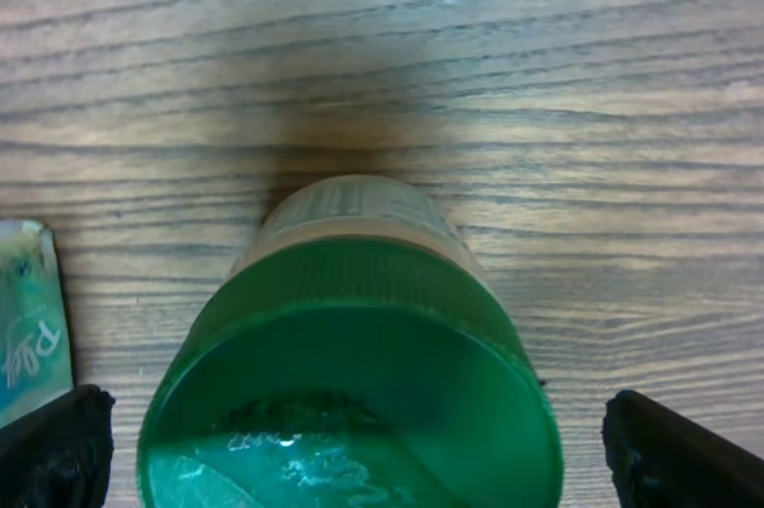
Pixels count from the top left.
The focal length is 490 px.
Tell me the x, y, z offset in millimetres from the gripper's fingertips to the green lid, along camera axes x right, y up, z forward. -> [-3, 13, -29]
